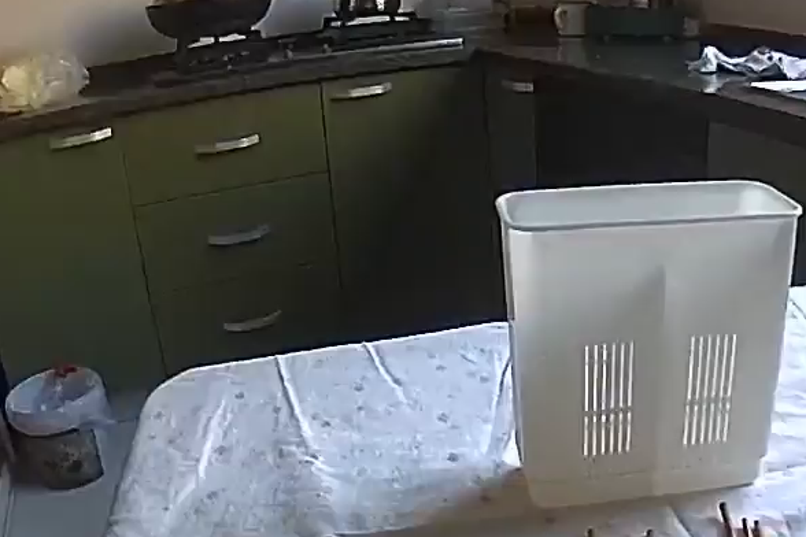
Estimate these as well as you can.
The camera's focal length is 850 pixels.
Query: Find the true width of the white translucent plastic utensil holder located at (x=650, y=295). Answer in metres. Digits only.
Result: 0.138
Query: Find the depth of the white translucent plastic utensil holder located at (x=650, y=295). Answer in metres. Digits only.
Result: 0.393
